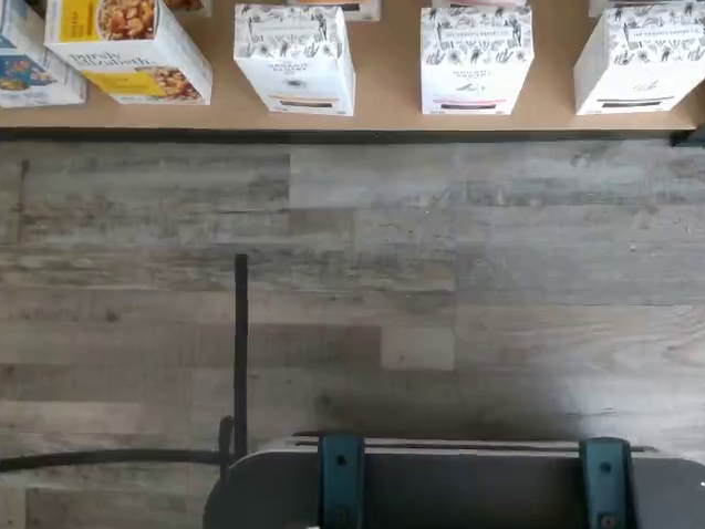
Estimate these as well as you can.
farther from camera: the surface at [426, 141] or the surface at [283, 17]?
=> the surface at [426, 141]
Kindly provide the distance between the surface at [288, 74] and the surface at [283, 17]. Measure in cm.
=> 6.7 centimeters
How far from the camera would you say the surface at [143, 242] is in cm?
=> 101.4 centimeters
